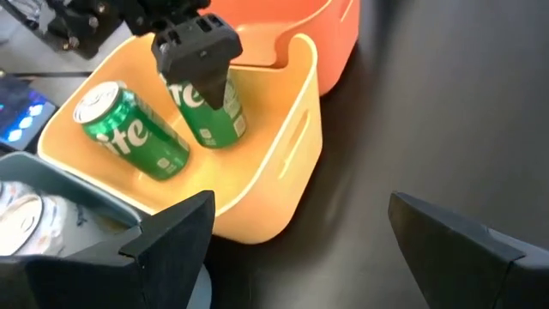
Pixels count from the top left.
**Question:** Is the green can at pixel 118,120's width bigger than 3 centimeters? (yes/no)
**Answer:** Yes

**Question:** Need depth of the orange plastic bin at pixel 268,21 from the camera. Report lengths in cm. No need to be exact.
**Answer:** The orange plastic bin at pixel 268,21 sits about 46 centimeters away.

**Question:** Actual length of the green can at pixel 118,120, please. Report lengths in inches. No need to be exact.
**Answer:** I'd guess 5 inches.

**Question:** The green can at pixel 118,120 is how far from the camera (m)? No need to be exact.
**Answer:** Around 0.28 meters.

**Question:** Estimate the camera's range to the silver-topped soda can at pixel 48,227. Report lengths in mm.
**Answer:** That's 219 millimeters.

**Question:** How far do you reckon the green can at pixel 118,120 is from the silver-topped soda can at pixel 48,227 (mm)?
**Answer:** 113 millimeters

